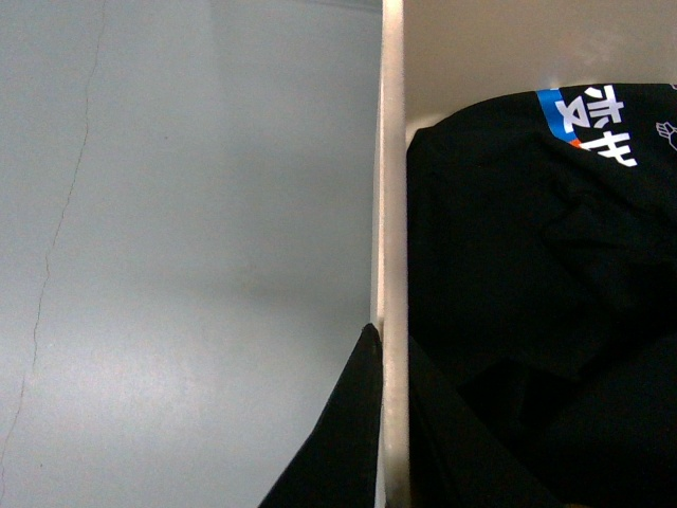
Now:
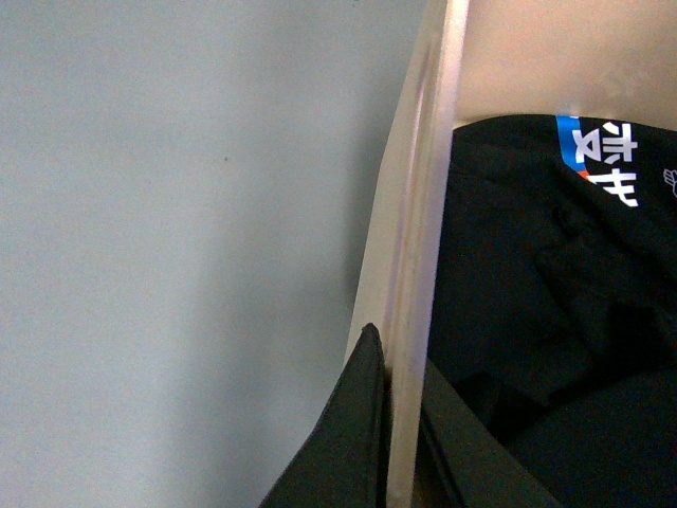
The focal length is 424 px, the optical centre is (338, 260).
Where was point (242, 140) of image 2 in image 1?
[255, 368]
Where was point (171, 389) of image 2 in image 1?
out of view
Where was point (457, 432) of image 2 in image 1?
on the gripper
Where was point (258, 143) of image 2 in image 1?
[280, 372]
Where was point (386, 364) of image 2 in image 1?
on the gripper
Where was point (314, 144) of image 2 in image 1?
hidden
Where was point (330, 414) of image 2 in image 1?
on the gripper
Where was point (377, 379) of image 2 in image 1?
on the gripper
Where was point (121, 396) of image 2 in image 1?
out of view
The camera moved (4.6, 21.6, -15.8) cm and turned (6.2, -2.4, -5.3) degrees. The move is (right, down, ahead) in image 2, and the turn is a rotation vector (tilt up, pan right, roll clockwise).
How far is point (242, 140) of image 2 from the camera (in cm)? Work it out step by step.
Same point in image 1: (255, 368)
Lens distortion: small
With the camera's turn undone = (255, 368) rotated by (-6.2, 2.4, 5.3) degrees = (259, 410)
Shift in y = 410 - 140 = 270 px
Pixels from centre = 410 - 260 = 150 px
Depth = (focal length * move down - pixels from centre * move ahead) / shift = (424 * 21.6 - 150 * (-15.8)) / 270 = (9158.4 - (-2370)) / 270 = 11528.4 / 270 = 42.7 cm
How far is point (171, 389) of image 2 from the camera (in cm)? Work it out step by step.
Same point in image 1: out of view, so can't triangulate
Depth ~ 36.1 cm
